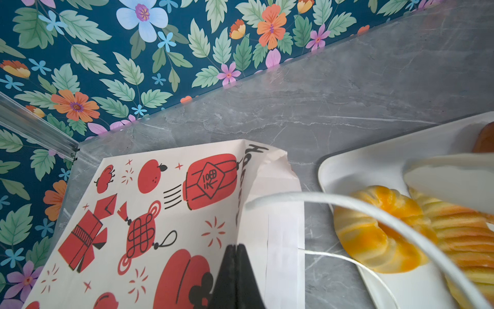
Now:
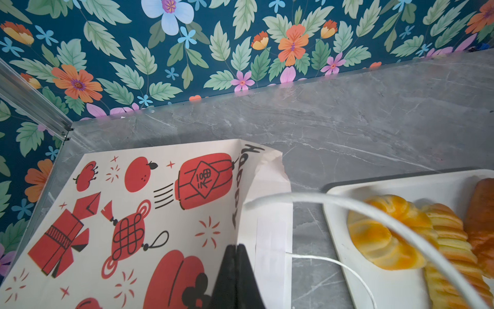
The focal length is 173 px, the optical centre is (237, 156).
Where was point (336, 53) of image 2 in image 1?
[319, 26]
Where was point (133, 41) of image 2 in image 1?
[117, 55]
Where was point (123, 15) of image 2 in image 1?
[103, 32]
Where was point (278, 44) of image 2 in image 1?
[256, 29]
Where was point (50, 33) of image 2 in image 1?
[42, 63]
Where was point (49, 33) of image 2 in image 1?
[42, 63]
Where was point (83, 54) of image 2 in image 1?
[75, 77]
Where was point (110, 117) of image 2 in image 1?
[111, 132]
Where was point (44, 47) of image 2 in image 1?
[40, 77]
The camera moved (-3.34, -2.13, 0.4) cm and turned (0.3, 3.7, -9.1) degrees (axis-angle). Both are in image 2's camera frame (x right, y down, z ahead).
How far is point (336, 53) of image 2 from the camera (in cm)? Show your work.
Match in image 1: (319, 26)
Lens distortion: small, but non-square pixels can throw off triangulation
Estimated depth ≈ 43.5 cm
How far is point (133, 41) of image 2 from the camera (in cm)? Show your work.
Match in image 1: (117, 55)
Lens distortion: small, but non-square pixels can throw off triangulation
Estimated depth ≈ 34.1 cm
